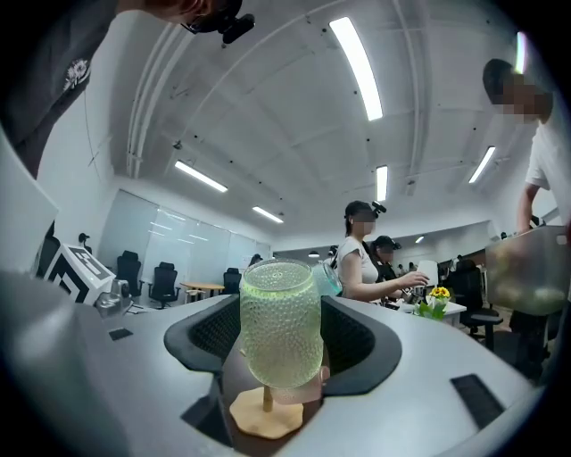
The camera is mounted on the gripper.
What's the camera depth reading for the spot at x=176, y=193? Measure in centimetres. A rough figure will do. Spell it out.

Two hundred eighty-eight centimetres

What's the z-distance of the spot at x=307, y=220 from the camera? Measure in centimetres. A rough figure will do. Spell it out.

Four hundred ninety-eight centimetres

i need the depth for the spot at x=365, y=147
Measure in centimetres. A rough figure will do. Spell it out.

Two hundred thirty-nine centimetres

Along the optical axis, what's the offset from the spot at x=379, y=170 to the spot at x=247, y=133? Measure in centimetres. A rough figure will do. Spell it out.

Forty-five centimetres

